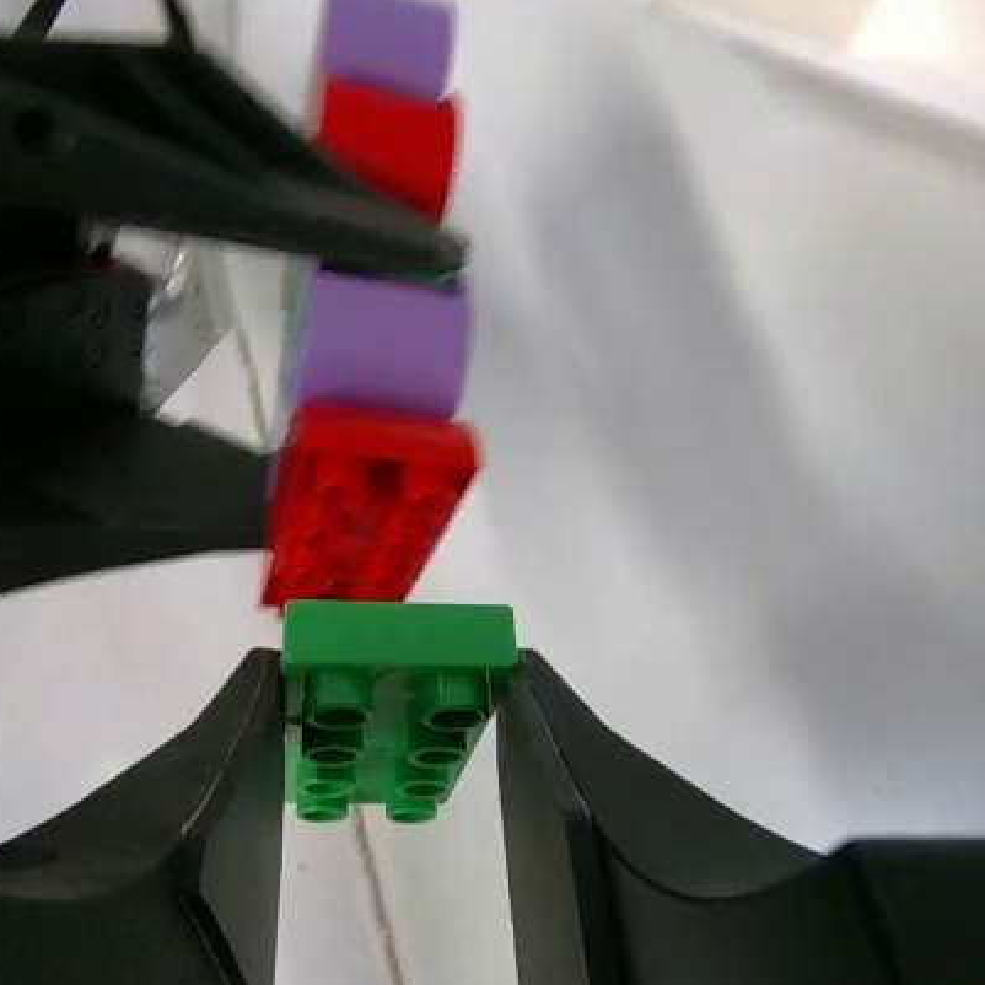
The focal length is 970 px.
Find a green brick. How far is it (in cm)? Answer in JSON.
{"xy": [391, 684], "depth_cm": 13.4}
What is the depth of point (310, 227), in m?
0.180
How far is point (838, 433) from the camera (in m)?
0.291
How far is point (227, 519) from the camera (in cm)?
21.4
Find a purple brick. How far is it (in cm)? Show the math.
Position in the image: (386, 40)
Endpoints: (323, 23), (452, 56)
Size in the image = √((452 - 323)² + (56 - 23)²) = 133 px
True size ≈ 3.0 cm
Distance = focal length × true size / size in the image = 970 × 3.0 / 133 = 21.9 cm
